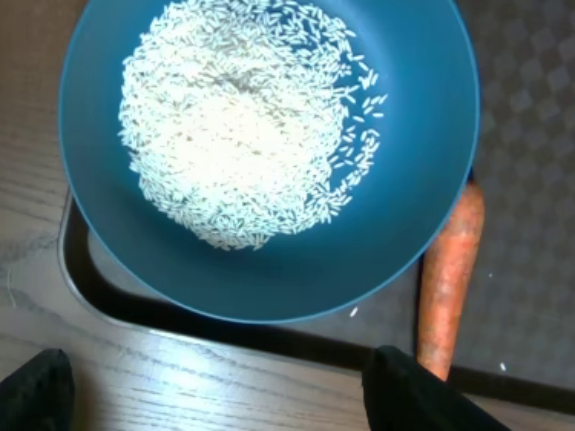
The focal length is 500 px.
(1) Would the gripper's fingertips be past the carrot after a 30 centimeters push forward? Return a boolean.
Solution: True
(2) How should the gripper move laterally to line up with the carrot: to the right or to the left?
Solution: Right
